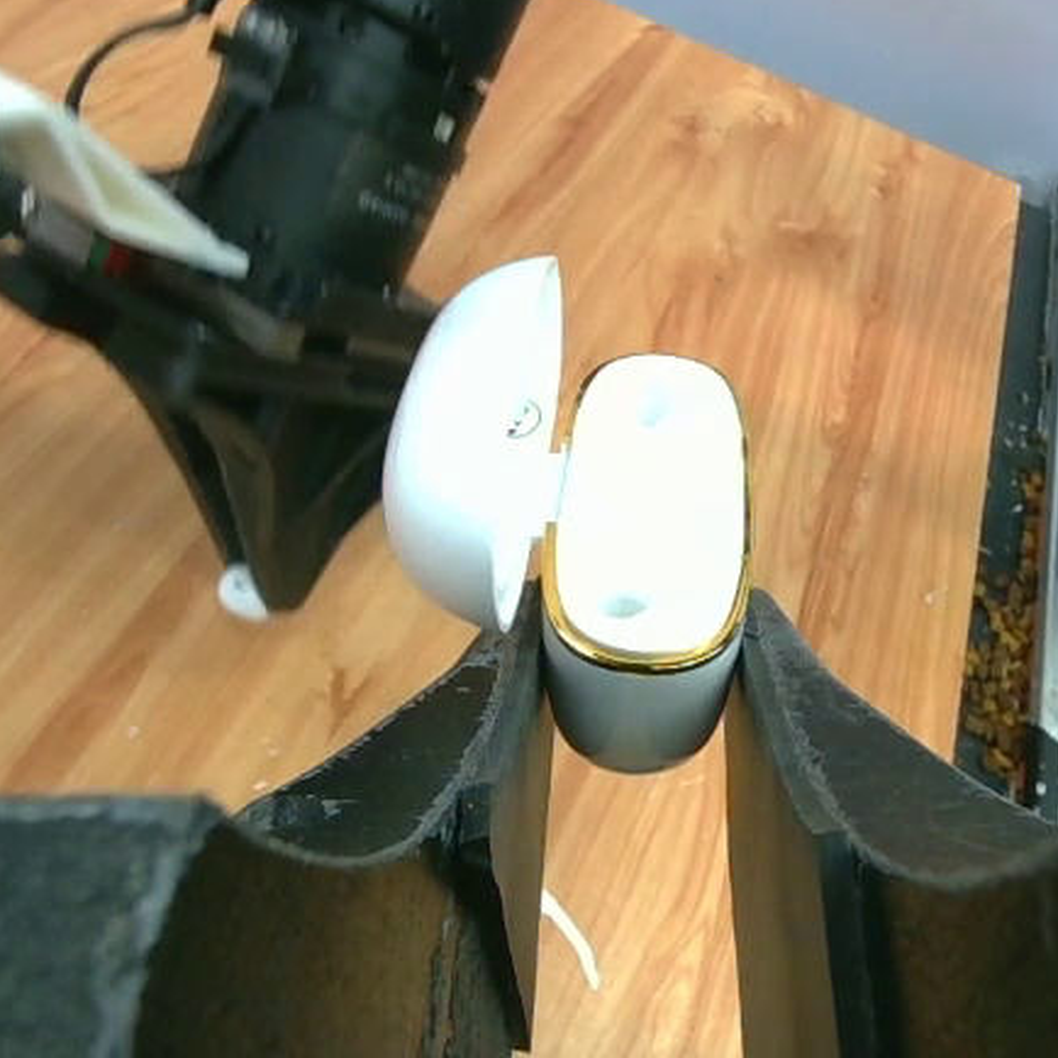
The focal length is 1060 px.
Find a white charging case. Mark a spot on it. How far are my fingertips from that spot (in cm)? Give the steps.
Where the fingertips would meet: at (645, 606), depth ≈ 14.9 cm
White charging case: at (617, 486), depth ≈ 12.1 cm
Ahead = object depth - fingertip depth = 12.1 - 14.9 = -2.8 cm
Right of the fingertips ≈ -0.3 cm
Down from the fingertips ≈ -1.7 cm
Distance = √(ahead² + right² + down²) = √((-2.8)² + (-0.3)² + (-1.7)²) = 3.3 cm
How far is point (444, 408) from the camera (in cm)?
10.5
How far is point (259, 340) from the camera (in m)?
0.219
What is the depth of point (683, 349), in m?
0.482
